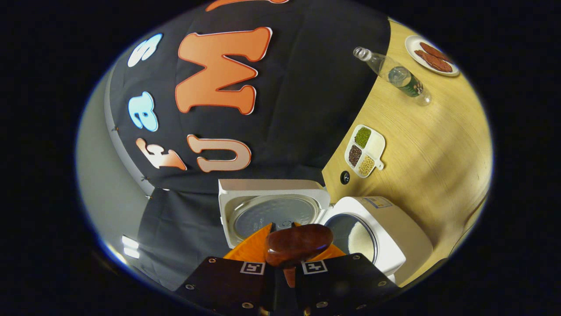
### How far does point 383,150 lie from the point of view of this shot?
33.6 centimeters.

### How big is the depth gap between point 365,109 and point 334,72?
7.3 centimeters.

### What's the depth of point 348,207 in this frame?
24.5 centimeters.

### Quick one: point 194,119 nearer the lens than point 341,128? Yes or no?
Yes.

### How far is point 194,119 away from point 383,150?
67.3 centimeters.

